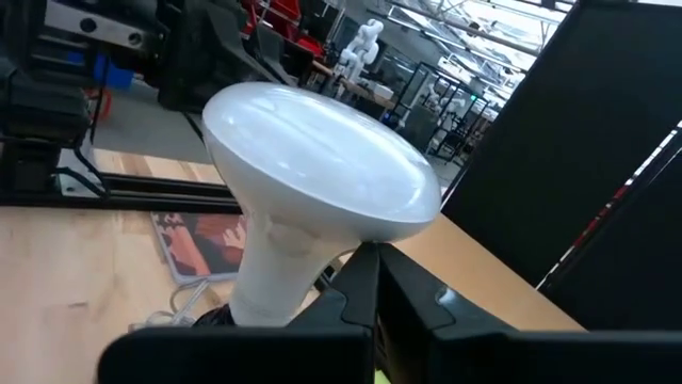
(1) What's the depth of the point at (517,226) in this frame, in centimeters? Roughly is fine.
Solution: About 114 centimeters.
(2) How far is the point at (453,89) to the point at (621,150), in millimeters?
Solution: Just about 4263 millimeters.
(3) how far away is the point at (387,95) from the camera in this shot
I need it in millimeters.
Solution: Estimated at 3435 millimeters.
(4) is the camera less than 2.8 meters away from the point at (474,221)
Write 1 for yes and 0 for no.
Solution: 1
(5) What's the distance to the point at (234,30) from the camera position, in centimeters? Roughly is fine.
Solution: The camera is 19 centimeters from the point at (234,30).
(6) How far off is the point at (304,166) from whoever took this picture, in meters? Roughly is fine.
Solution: About 0.11 meters from the camera.
